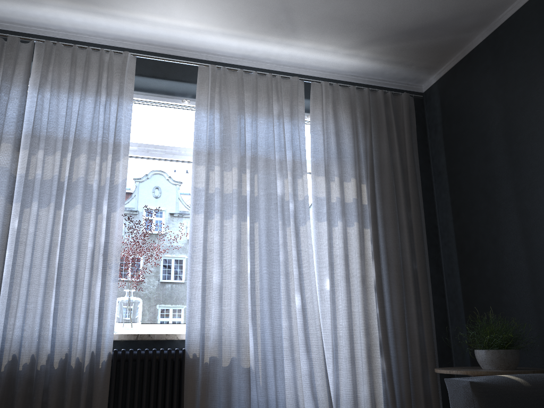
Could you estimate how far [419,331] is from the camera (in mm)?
3372

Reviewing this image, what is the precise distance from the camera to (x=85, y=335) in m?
2.78

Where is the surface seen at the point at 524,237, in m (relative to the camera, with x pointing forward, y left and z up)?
(3.04, -1.63, -0.17)

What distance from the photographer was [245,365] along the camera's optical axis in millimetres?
2974

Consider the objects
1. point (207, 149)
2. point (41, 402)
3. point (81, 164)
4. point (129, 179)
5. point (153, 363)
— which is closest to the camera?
point (41, 402)

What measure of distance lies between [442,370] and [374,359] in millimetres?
607

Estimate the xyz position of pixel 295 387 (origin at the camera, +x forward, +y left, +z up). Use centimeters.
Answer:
(301, -15, -112)

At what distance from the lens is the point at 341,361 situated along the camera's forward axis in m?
3.16

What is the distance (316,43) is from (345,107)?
54 centimetres

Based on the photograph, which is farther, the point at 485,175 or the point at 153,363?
the point at 485,175

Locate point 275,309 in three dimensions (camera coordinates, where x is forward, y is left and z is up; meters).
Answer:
(3.12, -0.02, -0.65)

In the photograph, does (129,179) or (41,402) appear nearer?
(41,402)

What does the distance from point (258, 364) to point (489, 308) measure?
65.6 inches

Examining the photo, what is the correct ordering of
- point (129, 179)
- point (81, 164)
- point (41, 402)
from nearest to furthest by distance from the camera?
point (41, 402) → point (81, 164) → point (129, 179)

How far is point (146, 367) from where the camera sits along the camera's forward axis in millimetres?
2881

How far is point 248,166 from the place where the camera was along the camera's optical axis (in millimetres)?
3412

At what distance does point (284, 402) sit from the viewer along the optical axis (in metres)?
2.96

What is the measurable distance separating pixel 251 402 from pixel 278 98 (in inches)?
85.3

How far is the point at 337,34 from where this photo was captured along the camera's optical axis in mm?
3545

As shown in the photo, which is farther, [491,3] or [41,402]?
[491,3]

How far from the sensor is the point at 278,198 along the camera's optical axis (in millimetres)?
3389

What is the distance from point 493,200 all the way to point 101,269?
8.86 feet

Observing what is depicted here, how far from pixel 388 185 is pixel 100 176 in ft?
6.89
